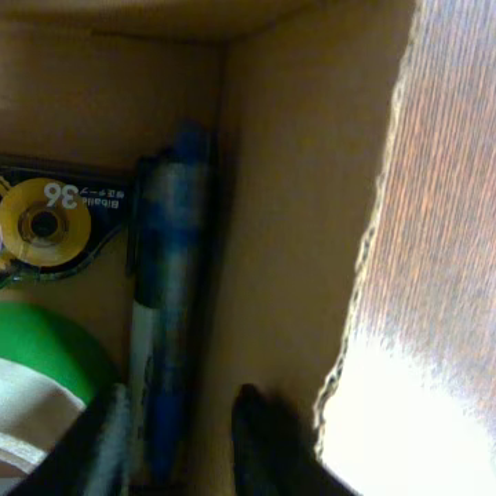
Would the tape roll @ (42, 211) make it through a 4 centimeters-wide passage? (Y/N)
Y

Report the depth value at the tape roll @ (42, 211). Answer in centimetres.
14 centimeters

